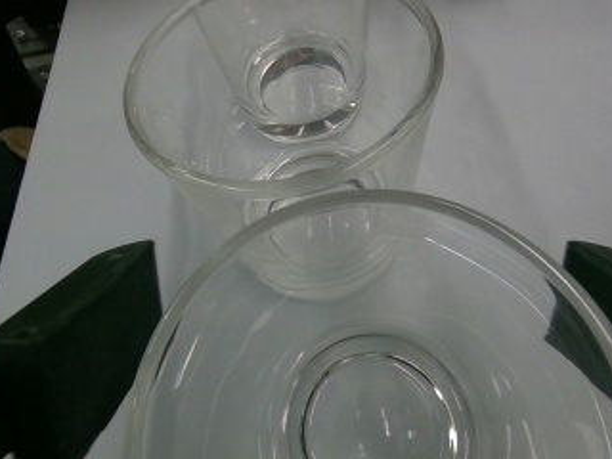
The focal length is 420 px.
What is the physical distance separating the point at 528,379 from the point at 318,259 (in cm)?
7.5

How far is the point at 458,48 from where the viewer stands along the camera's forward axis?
20.3 cm

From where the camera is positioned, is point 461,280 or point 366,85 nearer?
point 461,280

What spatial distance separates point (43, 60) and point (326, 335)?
5.515 ft

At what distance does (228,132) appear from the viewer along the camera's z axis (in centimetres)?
19.5

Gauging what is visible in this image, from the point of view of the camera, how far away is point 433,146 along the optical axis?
178mm

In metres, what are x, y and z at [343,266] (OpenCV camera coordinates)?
(0.014, 0.013, 0.150)

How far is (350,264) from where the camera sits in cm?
15.0

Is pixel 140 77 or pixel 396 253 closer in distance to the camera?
pixel 140 77

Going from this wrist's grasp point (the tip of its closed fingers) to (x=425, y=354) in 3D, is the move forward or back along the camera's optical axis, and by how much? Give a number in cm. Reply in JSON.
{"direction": "forward", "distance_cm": 2.6}

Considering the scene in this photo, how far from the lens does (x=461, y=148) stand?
0.176 meters

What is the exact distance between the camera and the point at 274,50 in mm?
187

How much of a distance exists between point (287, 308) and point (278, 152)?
7.2 cm

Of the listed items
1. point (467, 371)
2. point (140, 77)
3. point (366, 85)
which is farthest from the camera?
point (366, 85)

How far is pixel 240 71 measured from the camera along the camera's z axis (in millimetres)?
180

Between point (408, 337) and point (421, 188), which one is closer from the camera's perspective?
point (408, 337)

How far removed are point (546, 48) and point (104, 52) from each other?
0.239 meters

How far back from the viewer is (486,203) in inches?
6.37

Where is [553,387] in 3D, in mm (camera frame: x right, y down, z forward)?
(70, 44, 113)

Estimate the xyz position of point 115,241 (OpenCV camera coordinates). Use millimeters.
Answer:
(-82, 5, 182)

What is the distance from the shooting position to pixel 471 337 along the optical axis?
130 millimetres

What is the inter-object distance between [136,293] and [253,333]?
0.071m

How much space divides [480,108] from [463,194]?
0.155 feet

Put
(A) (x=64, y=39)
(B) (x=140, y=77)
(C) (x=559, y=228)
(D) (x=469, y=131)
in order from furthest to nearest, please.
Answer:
(A) (x=64, y=39), (D) (x=469, y=131), (C) (x=559, y=228), (B) (x=140, y=77)

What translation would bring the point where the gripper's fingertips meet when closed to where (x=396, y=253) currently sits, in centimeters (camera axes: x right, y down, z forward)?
(2.1, 0.2, 4.2)

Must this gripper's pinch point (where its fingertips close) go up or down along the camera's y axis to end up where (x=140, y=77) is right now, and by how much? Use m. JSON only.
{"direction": "up", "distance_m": 0.045}

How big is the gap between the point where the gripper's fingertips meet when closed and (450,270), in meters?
0.053
